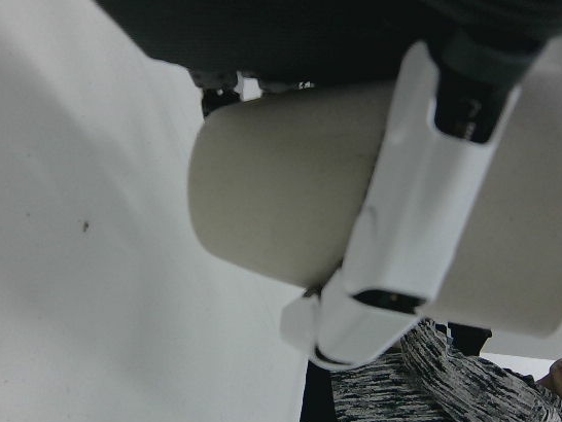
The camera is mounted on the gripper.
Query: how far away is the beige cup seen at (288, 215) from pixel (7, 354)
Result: 22.3 centimetres
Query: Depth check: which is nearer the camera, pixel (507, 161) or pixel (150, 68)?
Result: pixel (507, 161)
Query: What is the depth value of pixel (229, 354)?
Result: 62.1 centimetres
